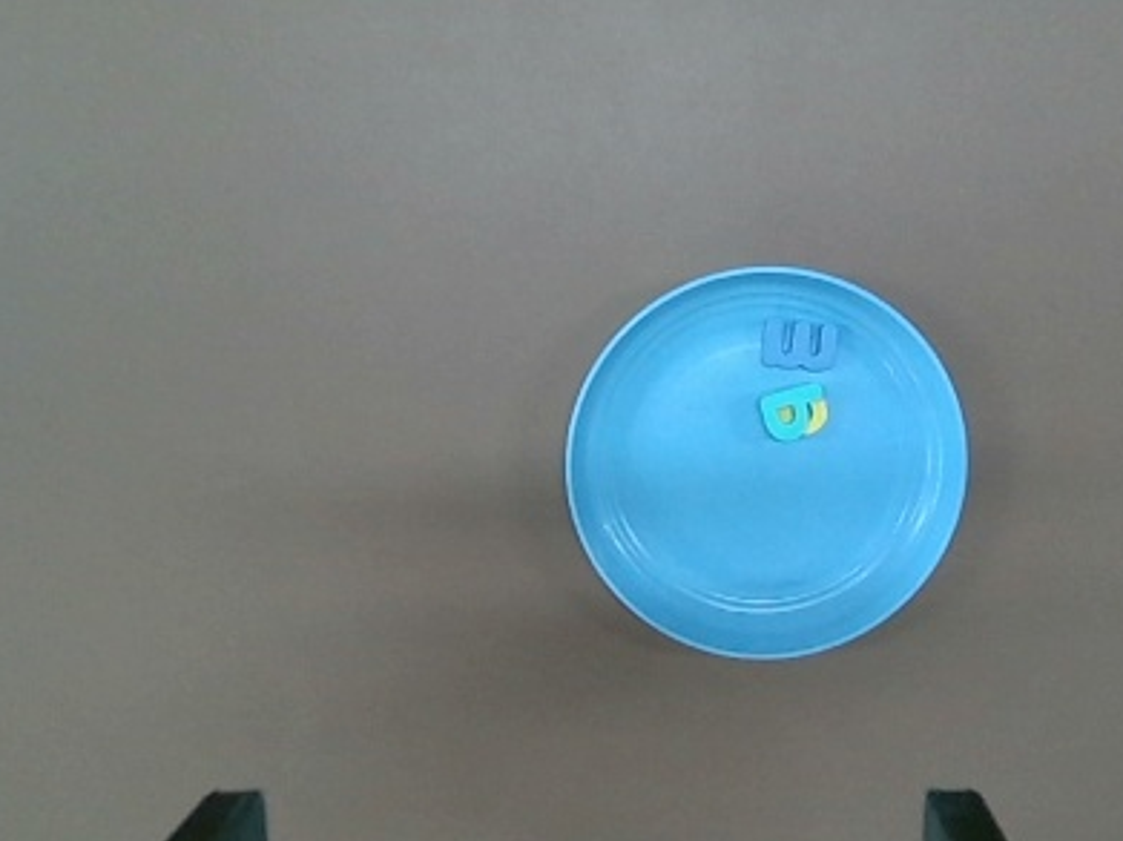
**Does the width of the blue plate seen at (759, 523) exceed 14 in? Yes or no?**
No

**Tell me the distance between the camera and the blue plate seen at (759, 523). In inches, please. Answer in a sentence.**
The blue plate seen at (759, 523) appears at a camera distance of 22.5 in.

